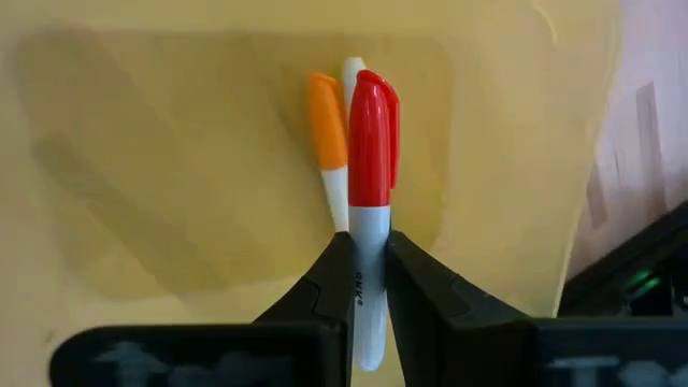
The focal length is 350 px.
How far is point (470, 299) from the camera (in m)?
0.07
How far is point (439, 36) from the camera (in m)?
0.15
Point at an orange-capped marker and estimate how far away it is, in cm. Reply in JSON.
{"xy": [324, 87], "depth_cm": 13.6}
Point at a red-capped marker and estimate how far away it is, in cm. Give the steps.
Pixel: (373, 119)
Opposite edges: (350, 219), (390, 221)
Span in the image = √((390 − 350)² + (221 − 219)²) = 40 px
Real span ≈ 1.1 cm
Distance from the camera = focal length × real span / span in the image = 350 × 1.1 / 40 = 9.6 cm
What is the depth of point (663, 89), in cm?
19.2
